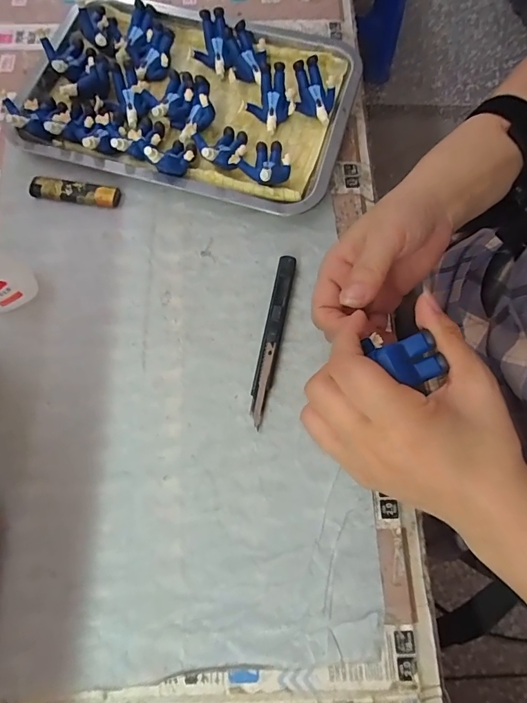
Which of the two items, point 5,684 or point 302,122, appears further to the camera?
point 302,122

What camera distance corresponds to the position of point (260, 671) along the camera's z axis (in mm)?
271

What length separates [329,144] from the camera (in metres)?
0.37

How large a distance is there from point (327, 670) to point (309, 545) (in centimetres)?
7.5

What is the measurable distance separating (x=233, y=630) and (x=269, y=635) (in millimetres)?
24

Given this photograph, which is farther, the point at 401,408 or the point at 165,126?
the point at 165,126

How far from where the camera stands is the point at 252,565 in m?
0.29

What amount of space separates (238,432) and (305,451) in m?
0.05

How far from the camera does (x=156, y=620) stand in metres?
0.28

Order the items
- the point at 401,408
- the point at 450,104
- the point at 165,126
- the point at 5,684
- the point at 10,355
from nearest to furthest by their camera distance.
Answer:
1. the point at 401,408
2. the point at 5,684
3. the point at 10,355
4. the point at 165,126
5. the point at 450,104

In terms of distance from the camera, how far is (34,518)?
11.86 inches

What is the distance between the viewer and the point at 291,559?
28.9cm

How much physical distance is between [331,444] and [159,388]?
16.6cm

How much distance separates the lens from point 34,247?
36.4 cm

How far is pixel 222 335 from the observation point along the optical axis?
1.116ft

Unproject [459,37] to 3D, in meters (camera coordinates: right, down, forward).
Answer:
(0.681, -1.089, 1.373)

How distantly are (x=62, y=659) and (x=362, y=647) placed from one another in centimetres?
19.8

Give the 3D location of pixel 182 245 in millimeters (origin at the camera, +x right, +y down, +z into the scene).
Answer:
(-73, -96, 365)

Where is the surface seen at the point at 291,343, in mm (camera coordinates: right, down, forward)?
(23, -7, 336)

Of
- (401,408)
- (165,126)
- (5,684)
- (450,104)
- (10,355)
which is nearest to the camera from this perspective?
(401,408)

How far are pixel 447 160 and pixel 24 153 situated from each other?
0.36 metres

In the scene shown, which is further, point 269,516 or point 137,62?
point 137,62

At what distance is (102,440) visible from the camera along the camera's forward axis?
31.9cm
